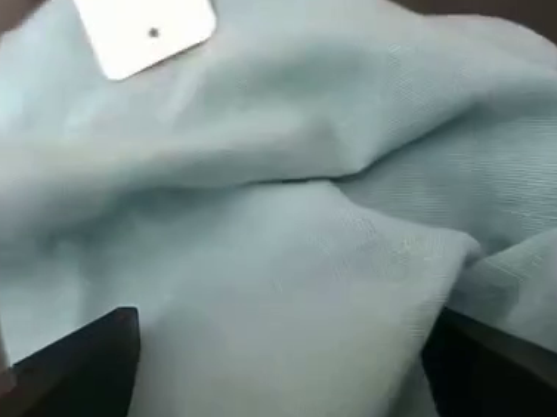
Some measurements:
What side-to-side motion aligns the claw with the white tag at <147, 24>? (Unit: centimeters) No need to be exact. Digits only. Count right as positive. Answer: -4
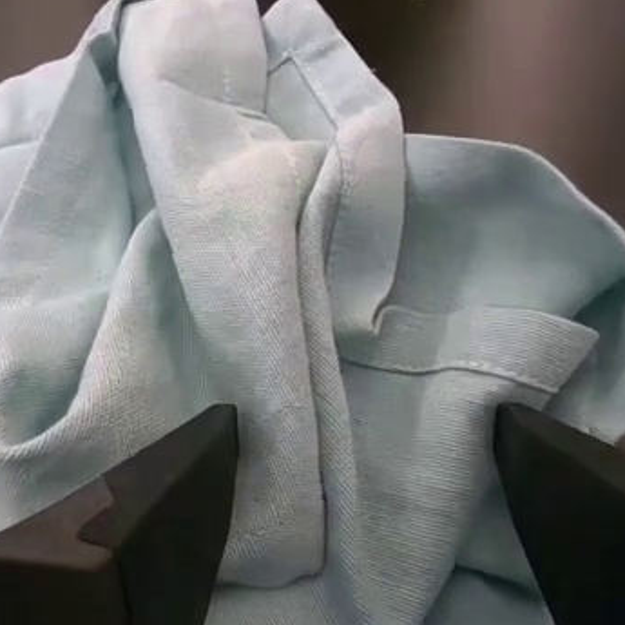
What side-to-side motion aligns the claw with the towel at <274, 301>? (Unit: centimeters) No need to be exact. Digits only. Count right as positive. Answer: -2
